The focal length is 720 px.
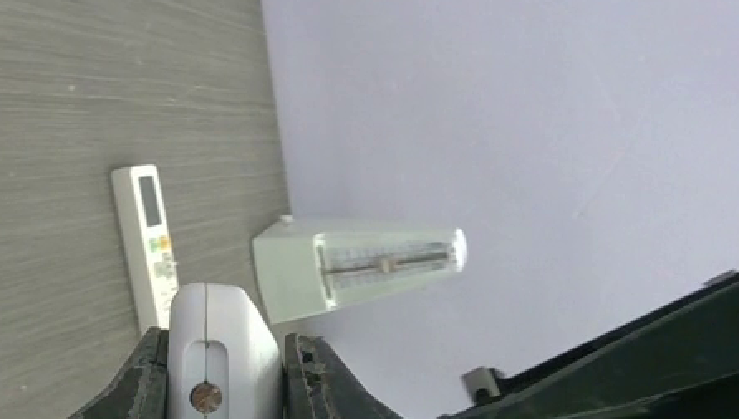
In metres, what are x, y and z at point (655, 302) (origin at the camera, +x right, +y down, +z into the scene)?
(0.287, 0.097, 0.781)

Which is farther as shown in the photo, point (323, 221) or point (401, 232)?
point (323, 221)

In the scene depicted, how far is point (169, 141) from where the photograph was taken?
58.7cm

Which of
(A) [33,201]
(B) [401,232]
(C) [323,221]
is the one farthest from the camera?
(C) [323,221]

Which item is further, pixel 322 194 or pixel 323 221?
pixel 322 194

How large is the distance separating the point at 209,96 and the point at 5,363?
35.6 centimetres

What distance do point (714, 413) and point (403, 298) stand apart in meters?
0.656

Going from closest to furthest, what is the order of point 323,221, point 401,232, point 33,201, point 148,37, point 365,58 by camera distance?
point 33,201 < point 148,37 < point 401,232 < point 323,221 < point 365,58

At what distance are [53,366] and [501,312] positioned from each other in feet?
1.719

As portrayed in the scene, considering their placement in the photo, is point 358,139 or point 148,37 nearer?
point 148,37

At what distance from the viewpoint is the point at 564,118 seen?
2.598ft

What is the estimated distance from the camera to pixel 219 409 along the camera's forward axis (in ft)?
0.356

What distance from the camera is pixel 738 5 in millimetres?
751

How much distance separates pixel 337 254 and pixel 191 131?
0.194m

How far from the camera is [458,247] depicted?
70.8cm

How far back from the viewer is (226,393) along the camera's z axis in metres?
0.110

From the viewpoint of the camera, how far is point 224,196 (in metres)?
0.675

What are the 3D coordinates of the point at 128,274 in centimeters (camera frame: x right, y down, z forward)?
(-17.8, 4.7, 50.5)

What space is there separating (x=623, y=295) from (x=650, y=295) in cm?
2.5

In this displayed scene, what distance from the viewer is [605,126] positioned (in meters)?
0.784

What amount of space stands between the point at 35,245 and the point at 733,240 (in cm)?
65.6

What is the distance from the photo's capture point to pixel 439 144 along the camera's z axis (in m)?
0.823

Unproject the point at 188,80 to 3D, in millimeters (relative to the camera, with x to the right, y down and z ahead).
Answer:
(-165, -117, 636)
